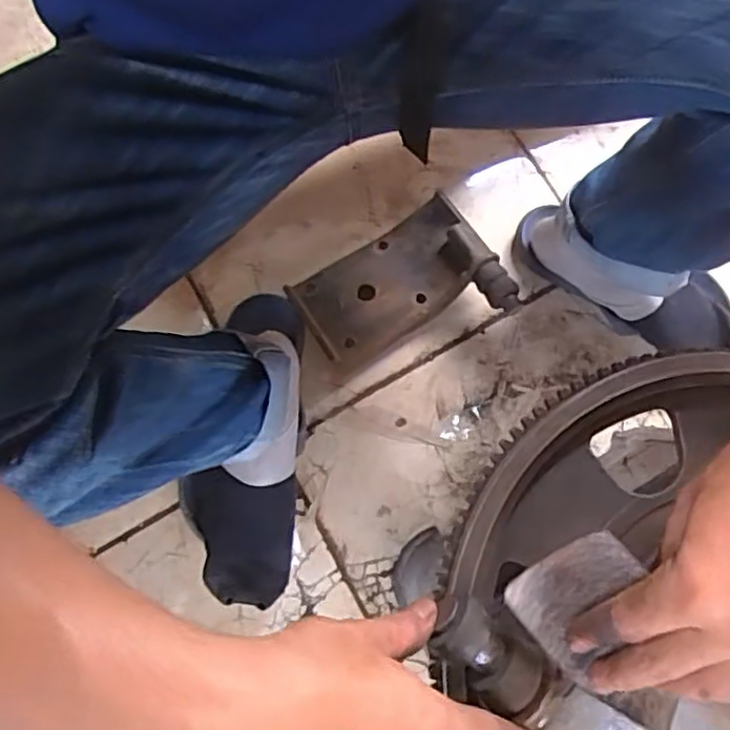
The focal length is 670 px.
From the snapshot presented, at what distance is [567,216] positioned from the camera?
0.584m

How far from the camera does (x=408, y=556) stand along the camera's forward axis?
669mm

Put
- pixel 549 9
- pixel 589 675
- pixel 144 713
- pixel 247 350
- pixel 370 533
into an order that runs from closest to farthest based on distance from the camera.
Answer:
1. pixel 144 713
2. pixel 589 675
3. pixel 549 9
4. pixel 247 350
5. pixel 370 533

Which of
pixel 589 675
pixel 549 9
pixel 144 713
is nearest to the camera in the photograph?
pixel 144 713

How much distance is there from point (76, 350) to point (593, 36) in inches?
12.97

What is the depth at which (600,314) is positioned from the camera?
690 mm

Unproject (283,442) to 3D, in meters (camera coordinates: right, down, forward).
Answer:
(-0.073, 0.070, 0.631)

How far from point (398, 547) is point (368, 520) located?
4.1 cm

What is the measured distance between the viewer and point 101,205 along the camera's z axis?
0.352 meters

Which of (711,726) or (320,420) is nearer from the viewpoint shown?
(711,726)

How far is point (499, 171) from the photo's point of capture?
739mm

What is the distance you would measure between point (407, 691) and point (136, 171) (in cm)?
29.0

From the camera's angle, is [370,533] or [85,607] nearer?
[85,607]

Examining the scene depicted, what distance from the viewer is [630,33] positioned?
35.1 cm

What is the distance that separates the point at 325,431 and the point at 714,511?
0.498 m

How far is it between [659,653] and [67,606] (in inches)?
8.38

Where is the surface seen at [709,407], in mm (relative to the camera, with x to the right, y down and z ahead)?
(194, 24, 362)

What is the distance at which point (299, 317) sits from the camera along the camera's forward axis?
2.315 ft

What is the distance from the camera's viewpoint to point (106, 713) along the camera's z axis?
20.9 centimetres

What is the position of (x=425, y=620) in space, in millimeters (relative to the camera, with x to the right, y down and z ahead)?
(29, 118, 321)

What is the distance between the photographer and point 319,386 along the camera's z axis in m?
0.717

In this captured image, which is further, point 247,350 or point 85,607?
point 247,350

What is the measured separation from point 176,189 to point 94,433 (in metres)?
0.140
